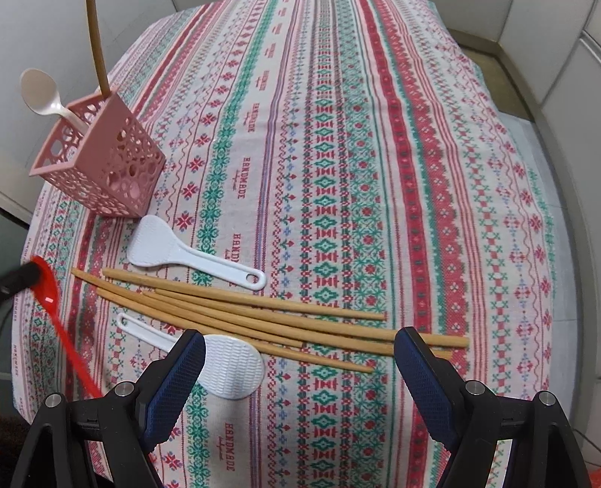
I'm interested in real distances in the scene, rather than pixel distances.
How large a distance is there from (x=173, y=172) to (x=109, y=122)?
3.25 inches

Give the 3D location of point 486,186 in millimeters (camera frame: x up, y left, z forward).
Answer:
(56, -163, 182)

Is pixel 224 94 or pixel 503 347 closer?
pixel 503 347

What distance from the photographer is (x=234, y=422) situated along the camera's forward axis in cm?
14.3

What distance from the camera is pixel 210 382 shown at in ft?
0.499

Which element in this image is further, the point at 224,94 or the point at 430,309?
the point at 224,94

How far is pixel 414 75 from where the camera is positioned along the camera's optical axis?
230mm

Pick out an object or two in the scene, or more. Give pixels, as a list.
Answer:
- red spoon (48,291)

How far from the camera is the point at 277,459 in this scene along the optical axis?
133mm

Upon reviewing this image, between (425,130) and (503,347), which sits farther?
(425,130)

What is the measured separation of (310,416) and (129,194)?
0.697 ft

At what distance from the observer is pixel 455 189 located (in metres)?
0.183

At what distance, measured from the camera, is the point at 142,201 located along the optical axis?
0.617ft

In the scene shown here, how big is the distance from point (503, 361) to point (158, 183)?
0.328m

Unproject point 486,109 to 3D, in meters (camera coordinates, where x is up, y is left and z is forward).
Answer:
(0.163, -0.212, 0.209)

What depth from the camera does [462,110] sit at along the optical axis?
20.9 cm

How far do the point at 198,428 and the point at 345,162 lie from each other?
233 mm

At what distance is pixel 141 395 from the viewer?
62mm
